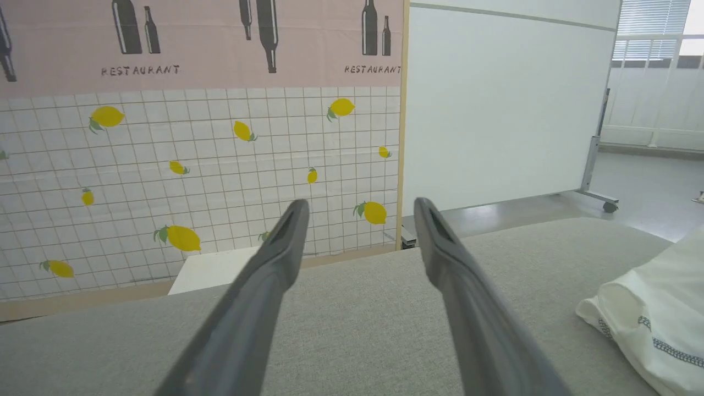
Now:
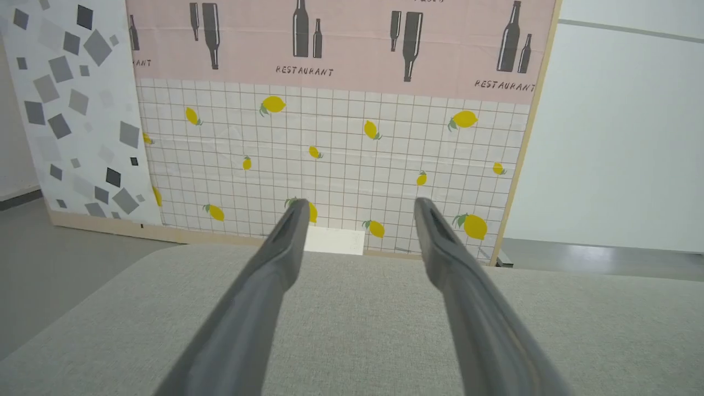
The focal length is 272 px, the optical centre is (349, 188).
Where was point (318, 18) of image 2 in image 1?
[146, 6]
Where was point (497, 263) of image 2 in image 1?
[402, 242]
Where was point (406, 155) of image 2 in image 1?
[290, 153]
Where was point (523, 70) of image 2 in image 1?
[387, 53]
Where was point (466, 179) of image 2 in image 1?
[356, 168]
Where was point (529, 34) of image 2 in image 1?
[386, 16]
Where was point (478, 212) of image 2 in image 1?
[374, 197]
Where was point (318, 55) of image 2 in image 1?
[155, 50]
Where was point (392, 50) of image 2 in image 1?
[248, 39]
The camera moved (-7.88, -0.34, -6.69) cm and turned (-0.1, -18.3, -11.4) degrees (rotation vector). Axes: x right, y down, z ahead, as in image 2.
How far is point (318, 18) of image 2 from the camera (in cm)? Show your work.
Same point in image 1: (146, 6)
Lens distortion: too large to triangulate
Estimated depth: about 78.7 cm
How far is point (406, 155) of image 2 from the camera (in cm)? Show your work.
Same point in image 1: (290, 153)
Lens distortion: small
Corrected for the turn = (290, 153) rotated by (0.1, 18.3, 11.4) degrees = (385, 151)
Shift in x = 385 - 406 = -21 px
Pixels from centre = 385 - 349 = 36 px
Depth = (focal length * move right - pixels from centre * move ahead) / shift = (272 * (-7.88) - 36 * (-6.69)) / (-21) = (-2143.36 - (-240.84)) / (-21) = -1902.52 / (-21) = 90.6 cm
